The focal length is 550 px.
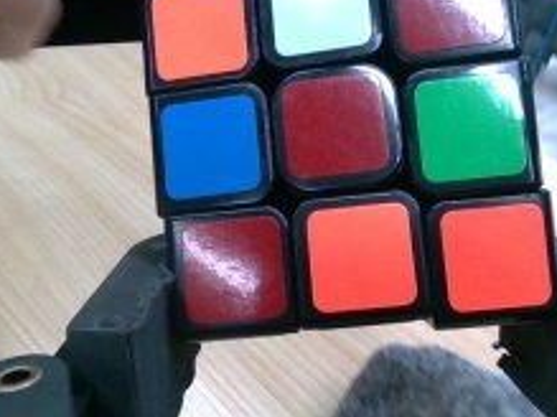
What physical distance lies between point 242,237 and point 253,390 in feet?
0.53

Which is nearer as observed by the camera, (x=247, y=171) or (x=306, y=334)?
(x=247, y=171)

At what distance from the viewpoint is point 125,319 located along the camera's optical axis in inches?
2.79

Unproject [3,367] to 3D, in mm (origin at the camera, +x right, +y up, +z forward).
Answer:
(-33, -19, 67)

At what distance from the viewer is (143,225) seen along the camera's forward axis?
0.30 m

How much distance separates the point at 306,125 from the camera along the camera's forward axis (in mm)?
82

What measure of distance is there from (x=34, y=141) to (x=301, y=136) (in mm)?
314

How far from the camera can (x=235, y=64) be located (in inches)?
3.37

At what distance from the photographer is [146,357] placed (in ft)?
0.24

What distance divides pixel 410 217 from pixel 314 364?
0.18 meters

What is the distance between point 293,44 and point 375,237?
32mm

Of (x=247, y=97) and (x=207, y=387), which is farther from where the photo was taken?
(x=207, y=387)

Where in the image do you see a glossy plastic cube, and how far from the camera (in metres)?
[347,138], 0.081 metres

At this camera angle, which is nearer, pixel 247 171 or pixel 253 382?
pixel 247 171

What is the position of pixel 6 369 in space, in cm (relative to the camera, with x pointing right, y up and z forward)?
(-3.3, -1.9, 6.7)

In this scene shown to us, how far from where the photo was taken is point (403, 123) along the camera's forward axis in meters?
0.08

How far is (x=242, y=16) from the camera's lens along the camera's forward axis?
8.6cm

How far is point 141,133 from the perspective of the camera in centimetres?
39.0
